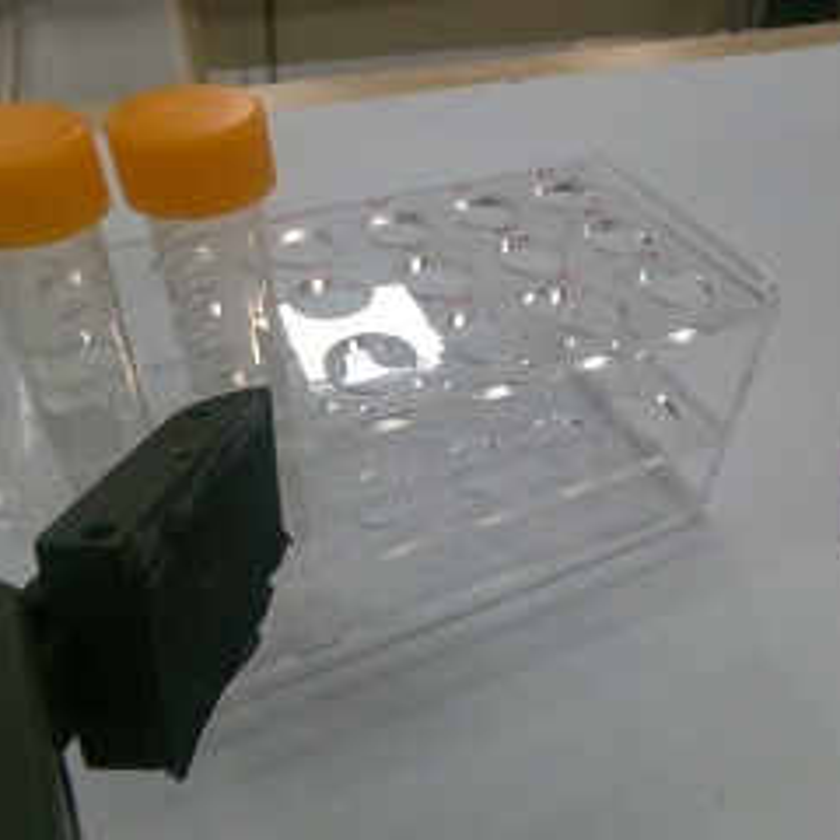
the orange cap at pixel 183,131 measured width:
2.0 centimeters.
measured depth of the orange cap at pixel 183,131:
9.8 centimeters.
